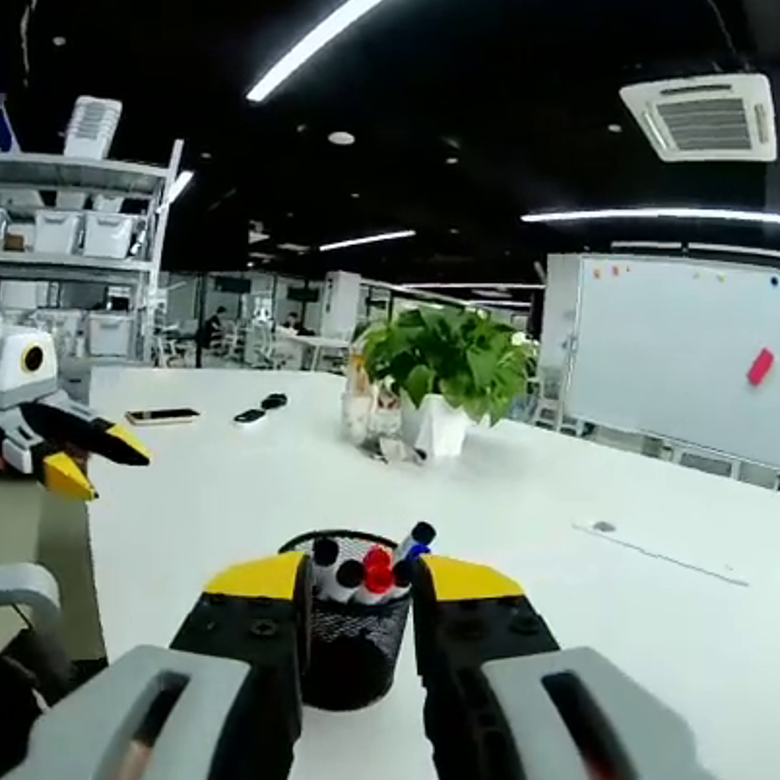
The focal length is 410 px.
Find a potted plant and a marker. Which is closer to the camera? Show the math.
Potted plant: at (456, 365), depth: about 71.9 cm
Marker: at (348, 577), depth: about 18.5 cm
Compare the depths: 18.5 < 71.9
Closer: marker
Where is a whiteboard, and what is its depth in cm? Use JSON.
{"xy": [672, 330], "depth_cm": 100.3}
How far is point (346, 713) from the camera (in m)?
0.20
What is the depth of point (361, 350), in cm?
90.8
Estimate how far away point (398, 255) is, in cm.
552.0
